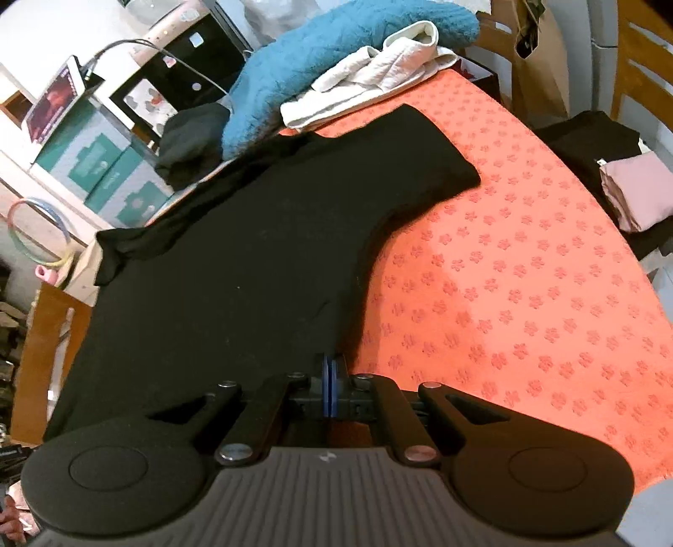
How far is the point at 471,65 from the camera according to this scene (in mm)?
764

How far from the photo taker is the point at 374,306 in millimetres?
266

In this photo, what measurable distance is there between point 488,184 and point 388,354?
19.0 centimetres

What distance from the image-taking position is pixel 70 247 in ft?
7.632

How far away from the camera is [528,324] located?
0.199 m

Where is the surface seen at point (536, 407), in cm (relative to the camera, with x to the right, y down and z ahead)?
(14.4, 8.3, 17.0)

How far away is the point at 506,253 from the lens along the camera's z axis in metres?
0.232

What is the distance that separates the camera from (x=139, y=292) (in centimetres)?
45.3

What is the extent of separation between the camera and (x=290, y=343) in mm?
273

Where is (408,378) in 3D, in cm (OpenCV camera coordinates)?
(6.0, 6.9, 22.4)

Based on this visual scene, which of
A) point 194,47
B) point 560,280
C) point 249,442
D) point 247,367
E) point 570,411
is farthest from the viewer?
point 194,47

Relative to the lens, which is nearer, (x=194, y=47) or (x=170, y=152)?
(x=170, y=152)

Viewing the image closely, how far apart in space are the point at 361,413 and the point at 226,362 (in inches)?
9.27

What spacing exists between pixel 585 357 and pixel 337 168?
1.058 feet

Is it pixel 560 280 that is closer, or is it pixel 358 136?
pixel 560 280

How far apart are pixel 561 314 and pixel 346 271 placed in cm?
18.9

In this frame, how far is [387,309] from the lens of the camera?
0.259 m
